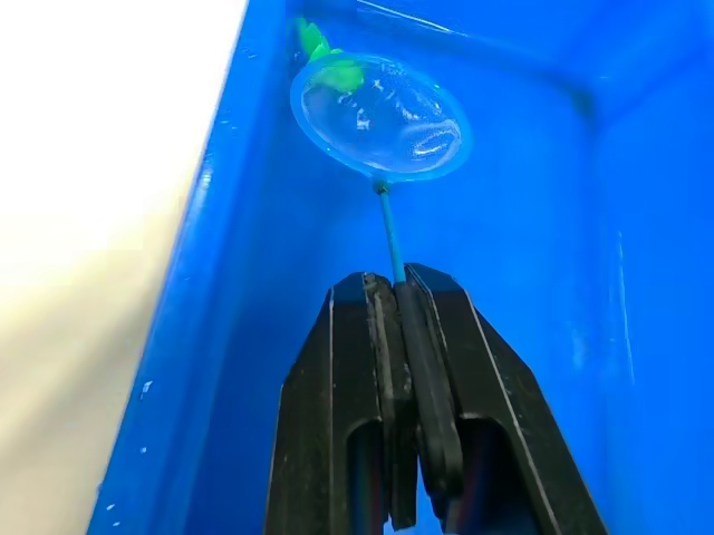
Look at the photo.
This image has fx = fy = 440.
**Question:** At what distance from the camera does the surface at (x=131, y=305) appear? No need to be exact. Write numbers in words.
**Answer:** sixteen centimetres

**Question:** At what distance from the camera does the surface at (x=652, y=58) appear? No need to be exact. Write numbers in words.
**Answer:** nineteen centimetres

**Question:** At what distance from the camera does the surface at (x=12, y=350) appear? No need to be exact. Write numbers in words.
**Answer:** fifteen centimetres

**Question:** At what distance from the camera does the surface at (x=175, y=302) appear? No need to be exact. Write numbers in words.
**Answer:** nine centimetres

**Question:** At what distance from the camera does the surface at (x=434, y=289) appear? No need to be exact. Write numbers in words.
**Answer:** seven centimetres

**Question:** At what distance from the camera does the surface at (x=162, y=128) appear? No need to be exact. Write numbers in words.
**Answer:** nineteen centimetres

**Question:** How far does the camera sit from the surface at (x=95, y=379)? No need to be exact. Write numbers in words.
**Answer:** fifteen centimetres

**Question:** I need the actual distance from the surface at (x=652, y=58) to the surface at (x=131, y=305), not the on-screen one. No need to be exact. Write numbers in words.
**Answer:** twenty-five centimetres

